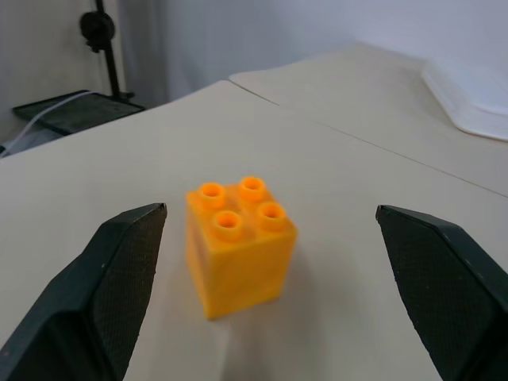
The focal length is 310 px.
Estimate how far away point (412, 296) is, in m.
0.08
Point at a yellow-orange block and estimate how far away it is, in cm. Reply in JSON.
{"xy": [239, 247], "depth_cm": 10.4}
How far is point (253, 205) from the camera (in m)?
0.12
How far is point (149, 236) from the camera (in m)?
0.09
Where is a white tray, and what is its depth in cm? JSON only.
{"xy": [472, 98], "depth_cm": 31.3}
